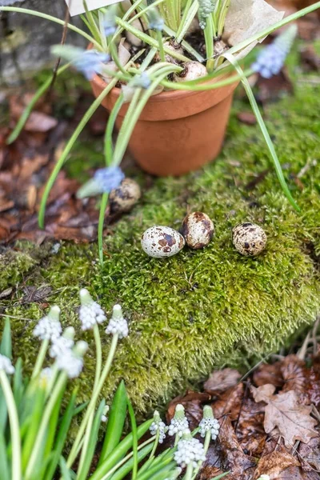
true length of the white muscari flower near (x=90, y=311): 3 cm
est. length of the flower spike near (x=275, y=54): 4 cm
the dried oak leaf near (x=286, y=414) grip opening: 4 cm
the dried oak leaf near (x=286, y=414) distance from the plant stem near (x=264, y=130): 22 cm
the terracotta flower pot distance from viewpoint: 57 cm
